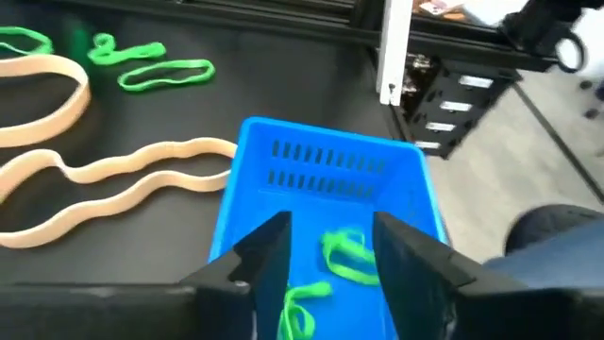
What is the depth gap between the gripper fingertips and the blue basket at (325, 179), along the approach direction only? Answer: 9.4cm
